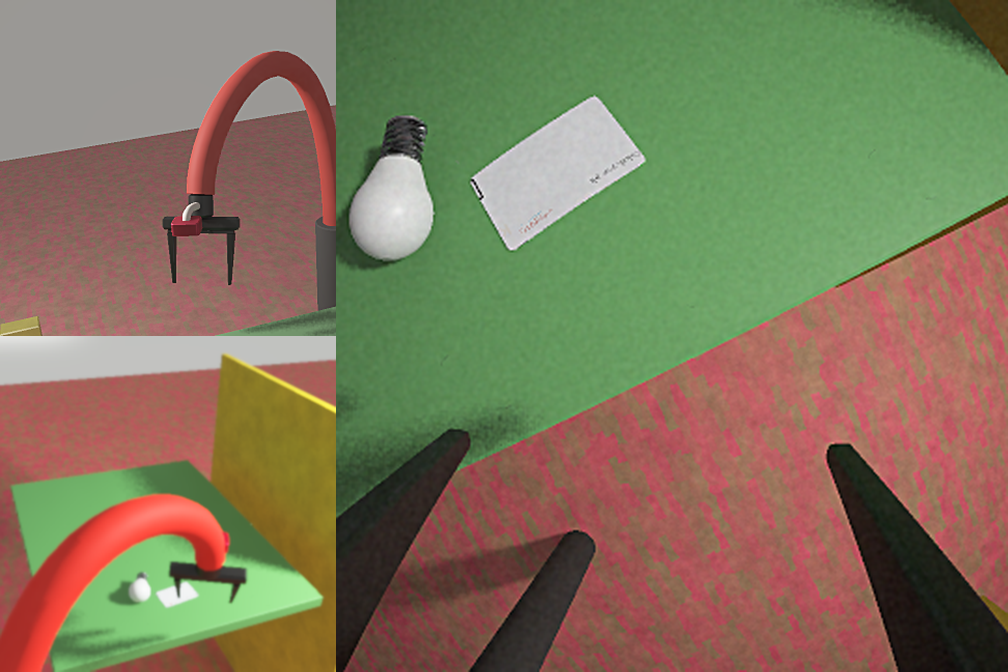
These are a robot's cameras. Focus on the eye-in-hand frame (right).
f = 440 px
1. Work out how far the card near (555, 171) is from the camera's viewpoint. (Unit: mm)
Estimated at 221 millimeters.
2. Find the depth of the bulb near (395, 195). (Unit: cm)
The depth is 18.0 centimeters.
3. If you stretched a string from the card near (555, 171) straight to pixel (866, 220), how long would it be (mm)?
I'd say 169 millimeters.
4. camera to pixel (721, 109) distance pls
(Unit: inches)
I'd estimate 8.7 inches.
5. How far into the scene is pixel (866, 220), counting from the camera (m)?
It's about 0.216 meters away.
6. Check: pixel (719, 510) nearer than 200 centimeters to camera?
yes
